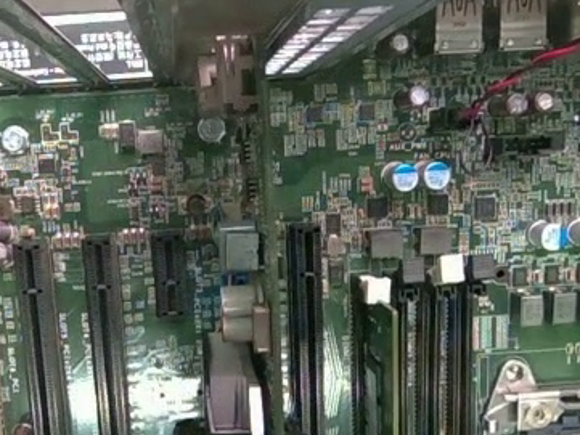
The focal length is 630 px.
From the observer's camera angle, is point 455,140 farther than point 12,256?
Yes

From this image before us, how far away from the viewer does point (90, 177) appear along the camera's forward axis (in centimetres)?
18.4

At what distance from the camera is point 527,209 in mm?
207

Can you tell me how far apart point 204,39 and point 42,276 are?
9.9 centimetres

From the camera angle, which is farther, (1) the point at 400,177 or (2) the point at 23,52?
(1) the point at 400,177

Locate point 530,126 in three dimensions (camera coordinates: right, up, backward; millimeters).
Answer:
(72, 27, -203)

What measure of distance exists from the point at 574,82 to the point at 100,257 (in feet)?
0.501

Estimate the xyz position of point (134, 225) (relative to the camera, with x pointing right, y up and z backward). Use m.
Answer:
(-0.047, -0.002, -0.187)

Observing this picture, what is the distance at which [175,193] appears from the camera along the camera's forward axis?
189 mm

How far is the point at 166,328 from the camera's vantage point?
0.192 m

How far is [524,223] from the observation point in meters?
0.207

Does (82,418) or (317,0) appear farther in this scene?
(82,418)

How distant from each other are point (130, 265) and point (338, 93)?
8.1 cm

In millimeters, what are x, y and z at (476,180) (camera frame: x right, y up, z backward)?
(56, 11, -203)

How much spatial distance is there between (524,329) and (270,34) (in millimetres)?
140

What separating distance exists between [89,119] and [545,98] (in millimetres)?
131

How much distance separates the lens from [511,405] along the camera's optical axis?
0.211m

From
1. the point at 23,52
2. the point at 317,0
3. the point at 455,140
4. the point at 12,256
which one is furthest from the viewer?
the point at 455,140

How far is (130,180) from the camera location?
0.611 feet

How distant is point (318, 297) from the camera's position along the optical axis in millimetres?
194

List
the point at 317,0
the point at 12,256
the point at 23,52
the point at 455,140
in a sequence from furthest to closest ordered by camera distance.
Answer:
the point at 455,140
the point at 12,256
the point at 23,52
the point at 317,0

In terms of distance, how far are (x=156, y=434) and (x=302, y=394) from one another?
0.048 m

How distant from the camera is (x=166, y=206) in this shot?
0.189m
